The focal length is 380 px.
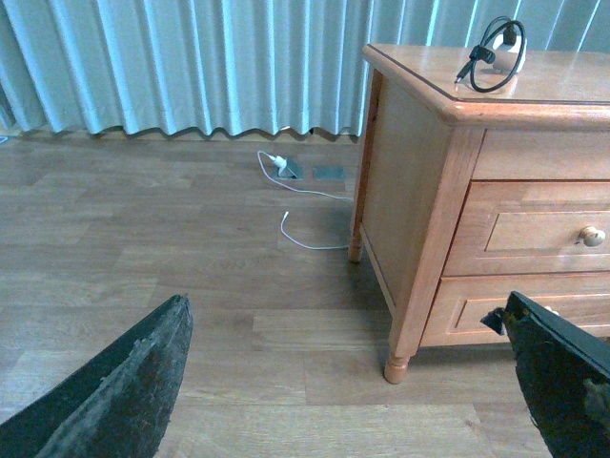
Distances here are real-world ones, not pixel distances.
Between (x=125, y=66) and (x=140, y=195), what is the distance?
610 millimetres

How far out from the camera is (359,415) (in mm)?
637

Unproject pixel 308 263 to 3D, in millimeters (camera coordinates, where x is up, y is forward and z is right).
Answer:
(-75, 975, 10)

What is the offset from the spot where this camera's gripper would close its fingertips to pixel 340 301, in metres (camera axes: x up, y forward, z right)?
(-0.132, 0.763, 0.073)

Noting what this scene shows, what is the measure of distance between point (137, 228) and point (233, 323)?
18.41 inches

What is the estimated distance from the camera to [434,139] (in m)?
0.447

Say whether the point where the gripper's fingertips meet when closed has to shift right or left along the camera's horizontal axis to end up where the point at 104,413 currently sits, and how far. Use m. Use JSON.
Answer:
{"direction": "left", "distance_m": 0.044}

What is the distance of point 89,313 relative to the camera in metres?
0.811

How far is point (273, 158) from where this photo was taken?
55.42 inches

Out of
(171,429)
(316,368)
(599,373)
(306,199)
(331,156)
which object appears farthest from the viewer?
(331,156)

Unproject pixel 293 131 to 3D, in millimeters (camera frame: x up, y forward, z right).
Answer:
(459, 1690, -51)

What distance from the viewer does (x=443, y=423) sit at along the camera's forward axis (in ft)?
2.068

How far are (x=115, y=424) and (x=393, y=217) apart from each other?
1.969 feet

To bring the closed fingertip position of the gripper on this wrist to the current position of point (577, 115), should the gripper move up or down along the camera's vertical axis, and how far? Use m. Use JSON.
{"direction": "up", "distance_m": 0.146}

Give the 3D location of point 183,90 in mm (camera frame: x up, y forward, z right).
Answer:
(589, 1545, -495)

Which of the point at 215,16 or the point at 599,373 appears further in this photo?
the point at 215,16

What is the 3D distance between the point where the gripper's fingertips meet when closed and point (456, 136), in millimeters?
364

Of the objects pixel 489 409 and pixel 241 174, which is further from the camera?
pixel 241 174

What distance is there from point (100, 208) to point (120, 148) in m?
0.479

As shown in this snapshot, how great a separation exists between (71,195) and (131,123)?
50.7 centimetres

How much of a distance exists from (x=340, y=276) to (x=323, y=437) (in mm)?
406

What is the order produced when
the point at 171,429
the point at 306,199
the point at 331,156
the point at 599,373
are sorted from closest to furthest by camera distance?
the point at 599,373, the point at 171,429, the point at 306,199, the point at 331,156

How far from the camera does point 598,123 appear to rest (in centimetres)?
40.3

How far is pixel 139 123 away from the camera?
5.281 feet

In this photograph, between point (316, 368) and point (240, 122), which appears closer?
point (316, 368)

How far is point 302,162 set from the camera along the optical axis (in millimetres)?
1487

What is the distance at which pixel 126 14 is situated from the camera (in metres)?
1.372
